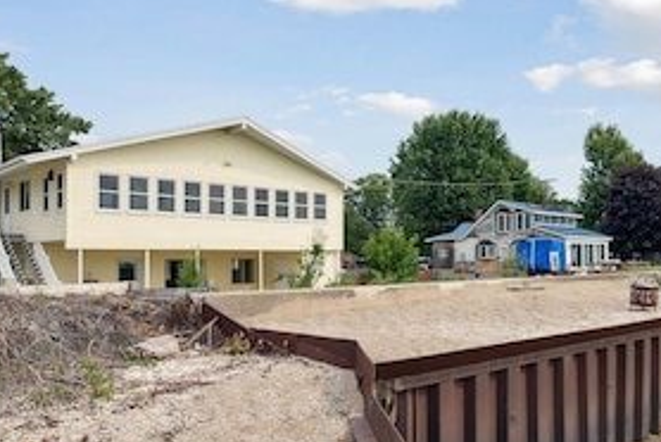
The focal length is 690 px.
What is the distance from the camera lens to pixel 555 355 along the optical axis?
927 centimetres

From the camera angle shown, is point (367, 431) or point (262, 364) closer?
point (367, 431)

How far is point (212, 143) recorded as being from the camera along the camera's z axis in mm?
26043

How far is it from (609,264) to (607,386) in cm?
3828

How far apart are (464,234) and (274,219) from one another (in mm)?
32010

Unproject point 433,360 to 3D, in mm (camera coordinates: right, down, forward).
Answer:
(1243, 1664, 8051)

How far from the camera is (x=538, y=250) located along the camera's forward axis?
4470 centimetres

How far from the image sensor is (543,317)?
17.2 m

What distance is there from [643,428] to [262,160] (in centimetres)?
1909

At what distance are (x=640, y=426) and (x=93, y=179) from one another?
60.9ft

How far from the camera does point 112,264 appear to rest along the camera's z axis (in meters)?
26.3

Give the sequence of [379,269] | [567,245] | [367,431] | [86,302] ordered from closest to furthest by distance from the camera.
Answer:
[367,431] → [86,302] → [379,269] → [567,245]

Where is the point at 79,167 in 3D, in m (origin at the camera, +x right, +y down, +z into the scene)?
(-7.48, -1.57, 23.49)

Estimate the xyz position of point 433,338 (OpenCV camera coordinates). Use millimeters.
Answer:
(2058, 2332, 13343)

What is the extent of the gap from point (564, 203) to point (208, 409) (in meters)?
70.8

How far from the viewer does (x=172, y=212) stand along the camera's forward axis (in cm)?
2516

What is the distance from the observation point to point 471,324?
15.8 m

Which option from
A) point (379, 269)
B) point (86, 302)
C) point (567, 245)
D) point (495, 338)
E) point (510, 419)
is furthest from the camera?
point (567, 245)

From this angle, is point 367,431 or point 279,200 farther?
point 279,200

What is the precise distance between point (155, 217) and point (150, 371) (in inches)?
567

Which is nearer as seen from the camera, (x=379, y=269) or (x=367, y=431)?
(x=367, y=431)

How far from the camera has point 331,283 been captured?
26.6 meters

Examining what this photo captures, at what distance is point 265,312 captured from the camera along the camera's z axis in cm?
1702
